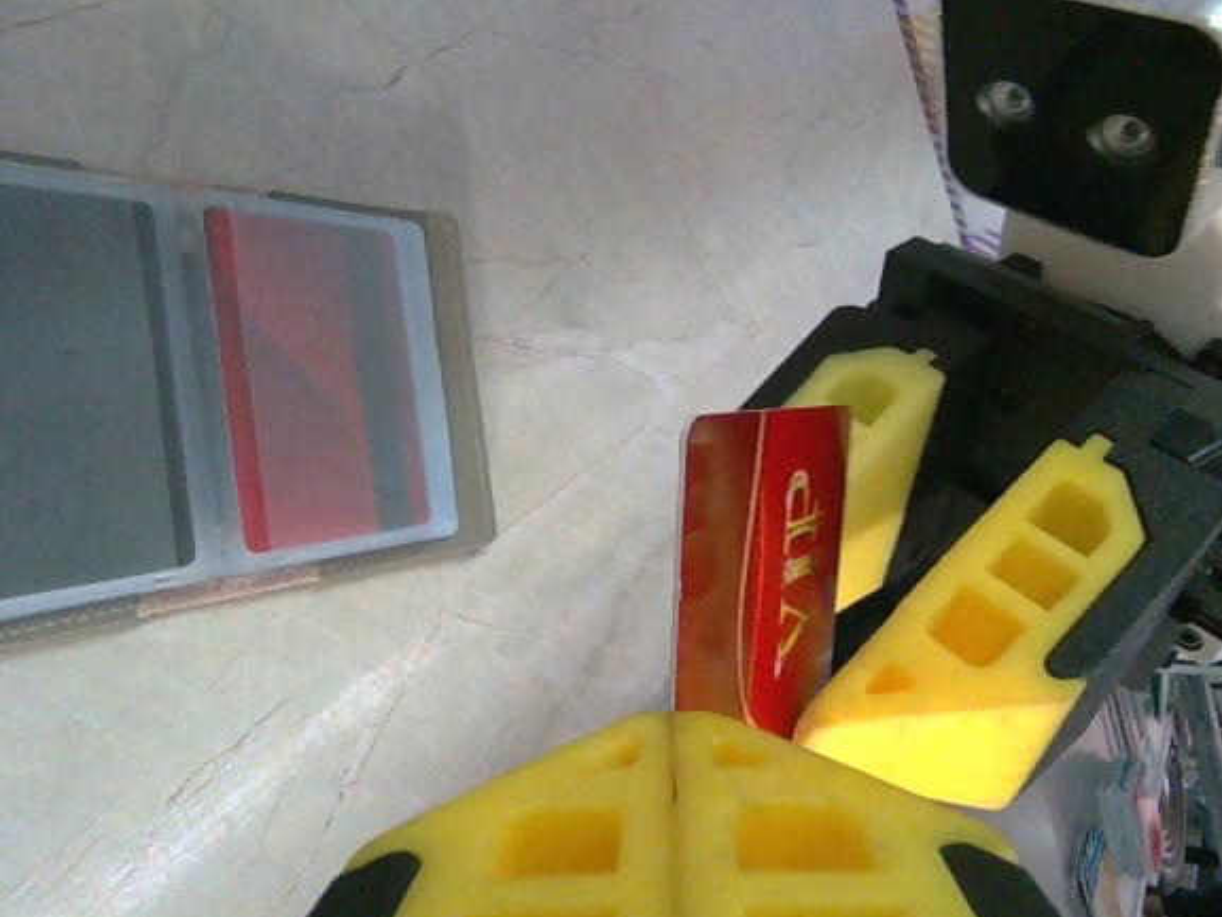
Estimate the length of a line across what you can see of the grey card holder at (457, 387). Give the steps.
Real size ≈ 10.3 cm
Edges: (248, 194), (248, 597)
Size in pixels = 597 − 194 = 403 px
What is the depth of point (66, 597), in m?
0.173
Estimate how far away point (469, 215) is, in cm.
27.6
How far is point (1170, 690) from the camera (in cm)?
102.3
